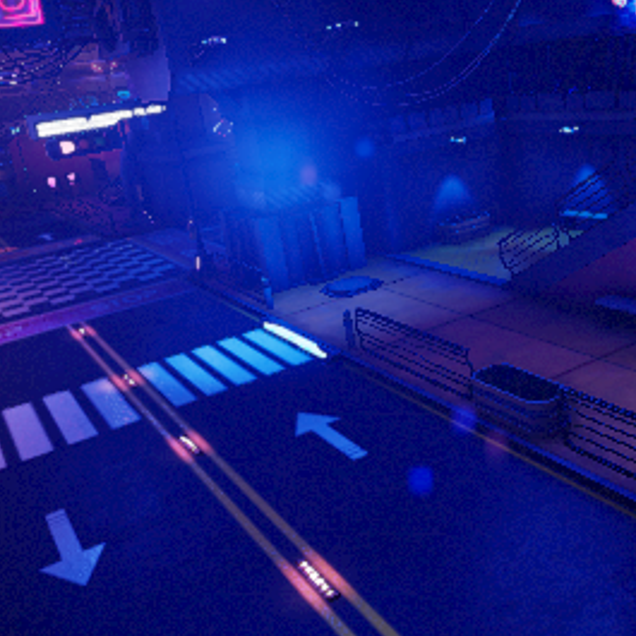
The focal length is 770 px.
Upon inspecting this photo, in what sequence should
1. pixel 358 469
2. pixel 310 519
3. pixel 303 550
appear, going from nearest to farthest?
pixel 303 550
pixel 310 519
pixel 358 469

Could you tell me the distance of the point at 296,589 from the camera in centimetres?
1233

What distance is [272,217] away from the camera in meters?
27.2

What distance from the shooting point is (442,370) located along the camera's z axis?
61.7ft

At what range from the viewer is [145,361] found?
23.8m

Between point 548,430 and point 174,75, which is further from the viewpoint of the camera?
point 174,75

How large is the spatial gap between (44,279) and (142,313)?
10.5 meters

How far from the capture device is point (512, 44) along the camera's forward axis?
30.9 meters

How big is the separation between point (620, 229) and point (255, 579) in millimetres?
12535

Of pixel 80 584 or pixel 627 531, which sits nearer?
pixel 627 531

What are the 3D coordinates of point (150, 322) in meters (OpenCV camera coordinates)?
(-5.76, 0.12, 27.62)

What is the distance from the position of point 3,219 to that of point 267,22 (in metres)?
40.5

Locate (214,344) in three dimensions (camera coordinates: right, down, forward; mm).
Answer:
(-3093, 780, 24232)

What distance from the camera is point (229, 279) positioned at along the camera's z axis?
2945 centimetres

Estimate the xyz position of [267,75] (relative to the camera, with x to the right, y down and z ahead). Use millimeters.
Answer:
(-1637, -8336, 26298)

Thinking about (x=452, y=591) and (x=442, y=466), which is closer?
(x=452, y=591)

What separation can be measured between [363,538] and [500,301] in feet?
38.3

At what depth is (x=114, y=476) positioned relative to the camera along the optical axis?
1709 centimetres

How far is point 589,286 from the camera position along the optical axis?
67.6ft

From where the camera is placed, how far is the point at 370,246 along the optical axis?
31198 mm

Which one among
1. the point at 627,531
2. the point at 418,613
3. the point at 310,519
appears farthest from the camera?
the point at 310,519

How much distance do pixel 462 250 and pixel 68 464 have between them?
1659 cm

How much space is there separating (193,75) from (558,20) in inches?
629
